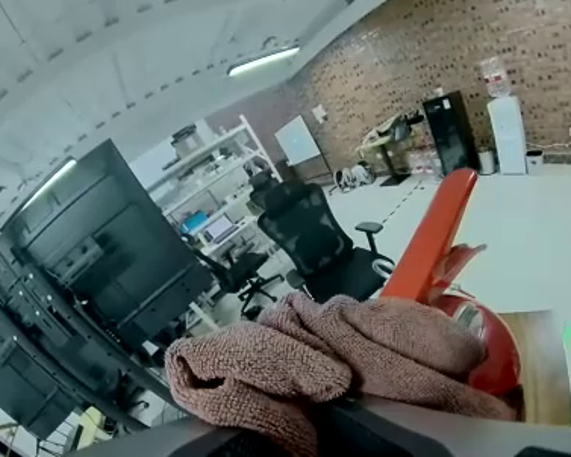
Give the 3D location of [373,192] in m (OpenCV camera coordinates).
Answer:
(1.393, -0.602, 3.560)

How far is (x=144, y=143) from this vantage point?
10.239ft

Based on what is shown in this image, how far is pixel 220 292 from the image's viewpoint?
3.139 m

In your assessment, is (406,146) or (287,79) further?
(287,79)

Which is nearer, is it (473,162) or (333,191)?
(473,162)

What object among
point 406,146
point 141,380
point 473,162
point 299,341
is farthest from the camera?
point 406,146

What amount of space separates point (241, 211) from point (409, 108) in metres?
2.874

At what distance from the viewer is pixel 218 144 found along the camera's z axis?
323.4 centimetres

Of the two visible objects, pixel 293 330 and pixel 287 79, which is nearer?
pixel 293 330

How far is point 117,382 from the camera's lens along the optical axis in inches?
73.99

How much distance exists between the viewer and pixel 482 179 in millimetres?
2272

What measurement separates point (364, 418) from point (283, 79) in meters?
5.034

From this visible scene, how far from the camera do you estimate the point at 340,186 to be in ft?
14.772

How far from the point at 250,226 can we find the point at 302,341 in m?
3.298

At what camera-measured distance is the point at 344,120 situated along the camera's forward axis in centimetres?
394.0

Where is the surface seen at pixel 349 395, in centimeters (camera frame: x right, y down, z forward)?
(2.6, 7.0, 7.7)

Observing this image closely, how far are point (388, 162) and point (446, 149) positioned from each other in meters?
1.064

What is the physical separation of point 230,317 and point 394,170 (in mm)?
3351

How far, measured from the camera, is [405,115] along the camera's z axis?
9.664 feet

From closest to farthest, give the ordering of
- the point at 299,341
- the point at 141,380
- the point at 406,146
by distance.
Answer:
the point at 299,341, the point at 141,380, the point at 406,146

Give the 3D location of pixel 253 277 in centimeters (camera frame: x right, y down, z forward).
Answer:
(-34.5, 51.9, 239.4)

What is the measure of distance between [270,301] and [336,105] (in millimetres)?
3512

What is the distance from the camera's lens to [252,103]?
417.9 cm
